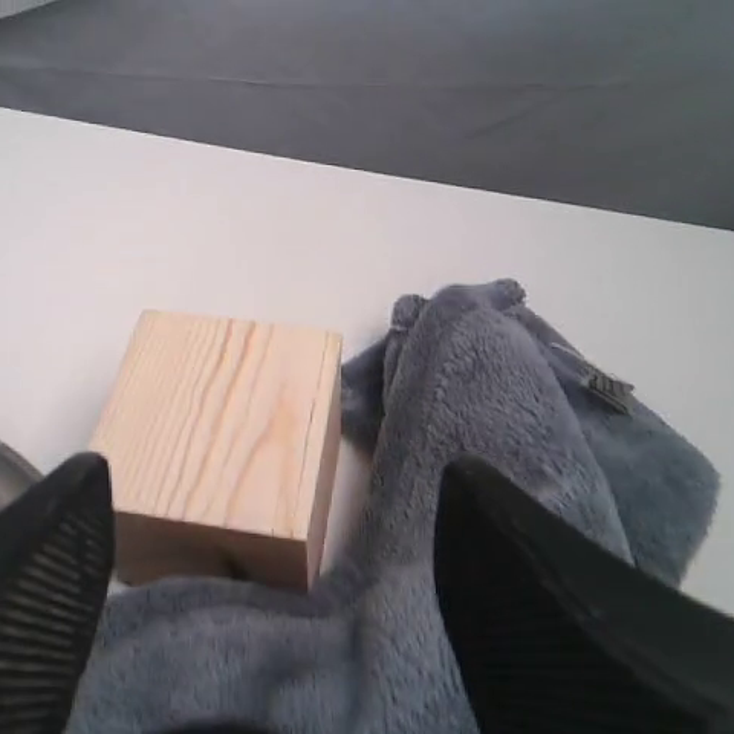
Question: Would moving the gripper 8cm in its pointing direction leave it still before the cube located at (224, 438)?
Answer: yes

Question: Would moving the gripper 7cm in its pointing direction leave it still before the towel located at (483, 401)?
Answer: yes

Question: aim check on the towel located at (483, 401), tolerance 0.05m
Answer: no

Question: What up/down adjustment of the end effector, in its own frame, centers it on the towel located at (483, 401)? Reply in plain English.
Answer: For the arm to point straight at the towel located at (483, 401), its up/down shift in the tool frame is 4.7cm down.

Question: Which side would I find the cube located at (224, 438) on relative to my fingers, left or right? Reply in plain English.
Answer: The lateral correction needed for the cube located at (224, 438) is to the left.

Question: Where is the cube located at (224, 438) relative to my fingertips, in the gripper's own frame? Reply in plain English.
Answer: The fingertips will meet the cube located at (224, 438) after a gripper-frame move of 1.3cm left, 4.3cm down and 11.7cm forward.

